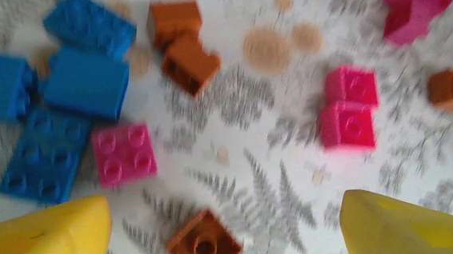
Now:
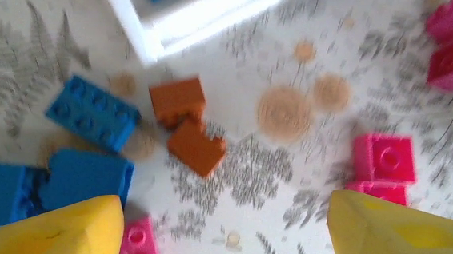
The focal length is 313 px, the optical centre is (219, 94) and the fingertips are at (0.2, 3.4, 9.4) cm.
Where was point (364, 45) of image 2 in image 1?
[333, 3]
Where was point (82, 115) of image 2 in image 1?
[82, 23]
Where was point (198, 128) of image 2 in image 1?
[195, 43]
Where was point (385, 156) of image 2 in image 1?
[354, 86]
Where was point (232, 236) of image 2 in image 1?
[221, 151]
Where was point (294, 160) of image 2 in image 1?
[275, 90]
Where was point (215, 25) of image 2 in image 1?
out of view
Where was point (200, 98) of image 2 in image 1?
[198, 17]
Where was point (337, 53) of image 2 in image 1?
[311, 6]
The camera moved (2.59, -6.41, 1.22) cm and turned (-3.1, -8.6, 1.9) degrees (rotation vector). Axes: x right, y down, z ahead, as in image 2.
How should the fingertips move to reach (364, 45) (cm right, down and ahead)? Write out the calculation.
In image 1: (333, 3)
Lens distortion: small
With the camera's turn undone = (333, 3) rotated by (3.1, 8.6, -1.9) degrees = (389, -28)
Shift in y = -28 - 45 = -73 px
Pixels from centre = -28 - 94 = -122 px
Depth = (focal length × move down - pixels from centre × move ahead) / shift = (313 × (-6.41) - (-122) × 1.22) / (-73) = (-2006.33 - (-148.84)) / (-73) = -1857.49 / (-73) = 25.4 cm
Right of the camera = (x - centre x) × depth / focal length = (364 - 219) × 25.4 / 313 = 11.8 cm
Down from the camera = (y - centre y) × depth / focal length = (45 - 94) × 25.4 / 313 = -4.0 cm
From the fingertips = (right, down, depth) - fingertips = (11.8, -4.0, 25.4) - (0.2, 3.4, 9.4) = (11.6, -7.4, 16.0) cm
Would the fingertips close on that exact spot? no
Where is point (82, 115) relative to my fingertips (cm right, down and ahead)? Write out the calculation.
In image 1: (82, 23)
Lens distortion: small
With the camera's turn undone = (82, 23) rotated by (3.1, 8.6, -1.9) degrees = (131, 13)
Shift in y = 13 - 115 = -102 px
Pixels from centre = 13 - 94 = -81 px
Depth = (focal length × move down - pixels from centre × move ahead) / shift = (313 × (-6.41) - (-81) × 1.22) / (-102) = (-2006.33 - (-98.82)) / (-102) = -1907.51 / (-102) = 18.7 cm
Right of the camera = (x - centre x) × depth / focal length = (82 - 219) × 18.7 / 313 = -8.2 cm
Down from the camera = (y - centre y) × depth / focal length = (115 - 94) × 18.7 / 313 = 1.3 cm
From the fingertips = (right, down, depth) - fingertips = (-8.2, 1.3, 18.7) - (0.2, 3.4, 9.4) = (-8.4, -2.1, 9.3) cm
Would the fingertips close on that exact spot? no
